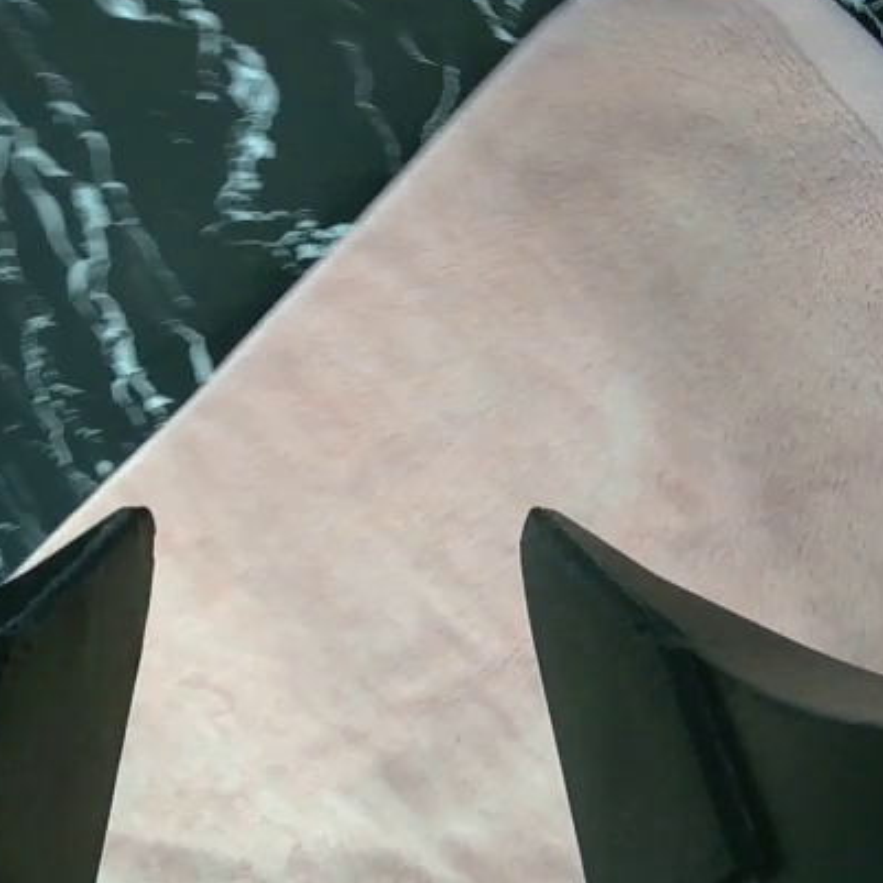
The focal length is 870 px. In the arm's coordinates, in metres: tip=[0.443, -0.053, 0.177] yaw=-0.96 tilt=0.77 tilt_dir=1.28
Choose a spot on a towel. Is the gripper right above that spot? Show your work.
Towel: at (696, 296)
Where the gripper would land: (602, 348)
Offset right in the image ≈ 0.028 m
Offset up in the image ≈ 0.019 m
Image right, in the arm's axes = (cos(yaw), sin(yaw)) = (cos(-0.96), sin(-0.96)) = (0.574, -0.819)
Image up, in the arm's axes = (-sin(yaw), cos(yaw)) = (0.819, 0.574)
Move = offset right * image right + offset up * image up = 0.028 * (0.574, -0.819) + 0.019 * (0.819, 0.574) = (0.032, -0.012) m
Goal = tip + move = (0.443, -0.053) + (0.032, -0.012) = (0.475, -0.065) m
Distance to move = sqrt(0.032^2 + (-0.012)^2) = 0.034 m
Lined up (within 0.02 m)? 0.034 >= 0.02, so no
